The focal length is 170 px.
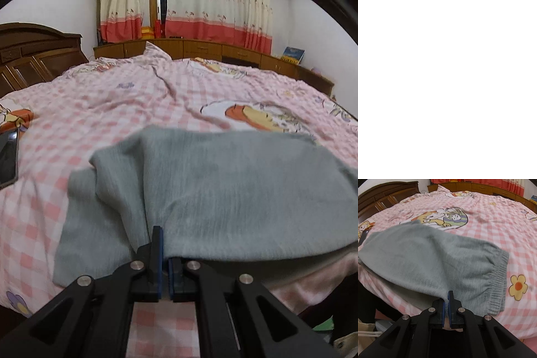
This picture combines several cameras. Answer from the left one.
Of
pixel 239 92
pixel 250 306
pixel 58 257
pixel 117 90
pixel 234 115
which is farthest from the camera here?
pixel 239 92

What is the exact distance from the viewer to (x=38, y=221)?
0.133 m

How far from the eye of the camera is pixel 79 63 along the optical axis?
1058mm

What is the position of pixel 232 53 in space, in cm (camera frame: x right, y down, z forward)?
(79.4, -172.3, 177.1)

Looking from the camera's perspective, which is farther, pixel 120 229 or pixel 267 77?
pixel 267 77

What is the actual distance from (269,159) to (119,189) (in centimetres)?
17.1

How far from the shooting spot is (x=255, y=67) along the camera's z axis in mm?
1882

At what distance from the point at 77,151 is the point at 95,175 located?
0.232 feet

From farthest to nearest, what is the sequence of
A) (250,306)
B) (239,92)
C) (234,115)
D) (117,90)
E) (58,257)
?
(239,92), (117,90), (234,115), (58,257), (250,306)

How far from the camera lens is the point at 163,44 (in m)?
1.668

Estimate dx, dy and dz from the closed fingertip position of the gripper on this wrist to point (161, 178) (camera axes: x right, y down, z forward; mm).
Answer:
(-1, -42, 13)

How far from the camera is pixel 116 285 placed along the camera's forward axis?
0.193 feet

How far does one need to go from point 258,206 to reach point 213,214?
0.046m

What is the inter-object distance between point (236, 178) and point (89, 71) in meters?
0.736

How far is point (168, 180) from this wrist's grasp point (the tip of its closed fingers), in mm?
42

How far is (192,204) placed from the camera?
0.129 meters

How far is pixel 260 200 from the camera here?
0.464 feet

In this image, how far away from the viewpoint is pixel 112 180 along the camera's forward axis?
14.1 centimetres

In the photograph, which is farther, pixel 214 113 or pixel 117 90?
pixel 117 90

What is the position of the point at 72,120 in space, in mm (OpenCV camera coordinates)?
(-216, -126, 286)

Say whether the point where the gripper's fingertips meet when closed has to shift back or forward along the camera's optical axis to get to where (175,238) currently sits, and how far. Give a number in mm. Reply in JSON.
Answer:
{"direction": "back", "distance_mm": 22}

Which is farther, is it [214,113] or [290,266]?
[214,113]

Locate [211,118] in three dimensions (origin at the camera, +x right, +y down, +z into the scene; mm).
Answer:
(61, -112, 297)

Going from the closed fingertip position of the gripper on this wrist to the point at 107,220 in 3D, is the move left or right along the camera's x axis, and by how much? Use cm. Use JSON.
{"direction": "left", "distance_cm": 5.1}

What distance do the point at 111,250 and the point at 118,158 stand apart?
9.0 centimetres

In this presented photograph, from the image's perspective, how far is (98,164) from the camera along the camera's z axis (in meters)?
0.154

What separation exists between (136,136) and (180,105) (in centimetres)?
26.2
